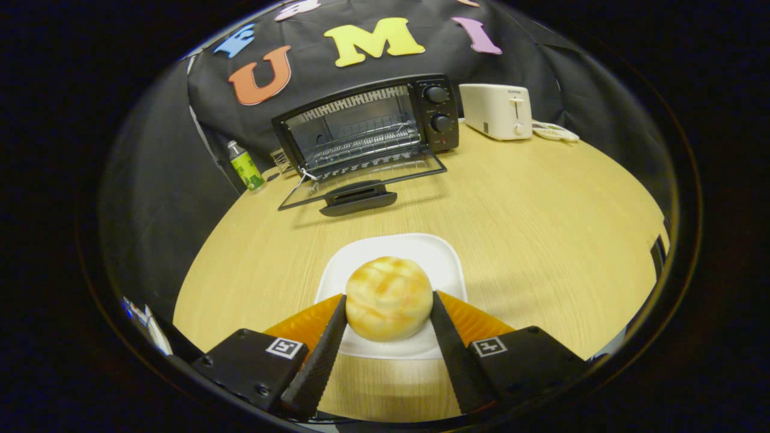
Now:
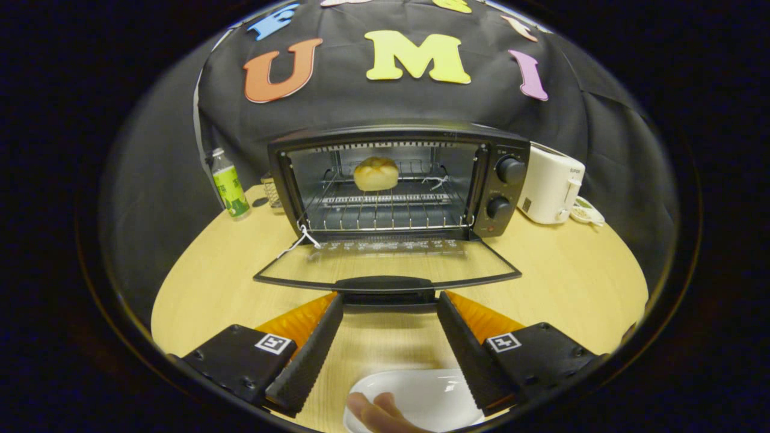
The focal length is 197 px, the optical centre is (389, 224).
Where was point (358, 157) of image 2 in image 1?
[340, 121]
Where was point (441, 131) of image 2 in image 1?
[374, 83]
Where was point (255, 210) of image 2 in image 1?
[269, 183]
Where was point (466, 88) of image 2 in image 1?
[423, 56]
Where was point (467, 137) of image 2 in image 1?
[396, 81]
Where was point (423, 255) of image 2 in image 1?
[390, 168]
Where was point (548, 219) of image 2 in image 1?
[509, 135]
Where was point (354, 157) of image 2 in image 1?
[337, 121]
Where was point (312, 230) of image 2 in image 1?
[309, 169]
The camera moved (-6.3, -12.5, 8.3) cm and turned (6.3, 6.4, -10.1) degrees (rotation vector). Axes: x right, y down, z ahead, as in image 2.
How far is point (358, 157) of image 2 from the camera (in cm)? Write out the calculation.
Match in image 1: (340, 121)
Lens distortion: too large to triangulate
Depth by eye ~ 40.6 cm
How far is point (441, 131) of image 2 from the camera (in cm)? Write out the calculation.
Match in image 1: (374, 83)
Lens distortion: too large to triangulate
Depth by eye ~ 18.1 cm
